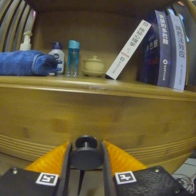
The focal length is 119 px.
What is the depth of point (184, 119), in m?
0.16
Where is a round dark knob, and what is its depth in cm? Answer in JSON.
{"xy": [86, 155], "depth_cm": 10.9}
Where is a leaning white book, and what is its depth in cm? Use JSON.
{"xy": [129, 49], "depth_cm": 30.1}
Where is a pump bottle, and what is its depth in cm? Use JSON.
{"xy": [26, 41], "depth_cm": 36.5}
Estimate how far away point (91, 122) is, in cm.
15.0
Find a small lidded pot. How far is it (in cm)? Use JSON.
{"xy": [94, 65], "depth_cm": 38.3}
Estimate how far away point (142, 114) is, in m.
0.15
